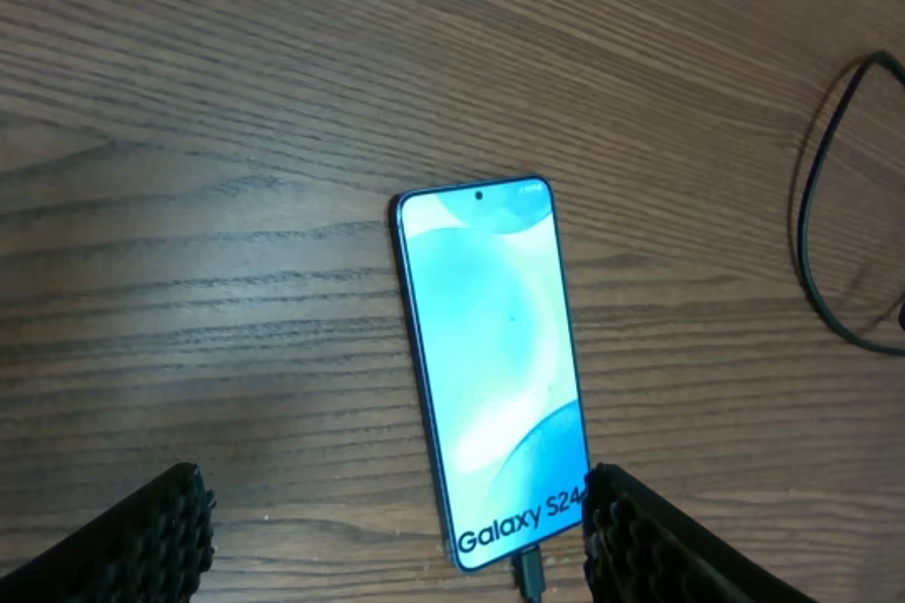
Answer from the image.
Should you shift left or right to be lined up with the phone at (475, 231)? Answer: Right.
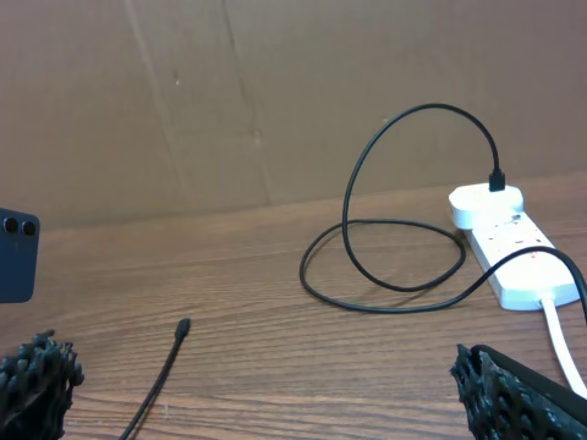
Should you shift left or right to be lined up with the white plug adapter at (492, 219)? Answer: Right.
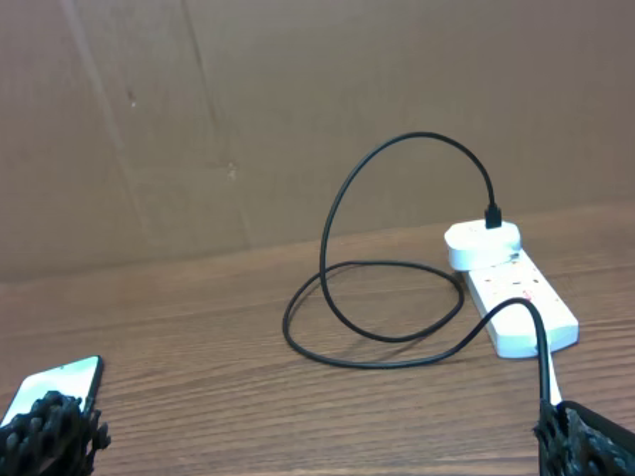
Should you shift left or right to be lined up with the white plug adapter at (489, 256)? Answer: Right.
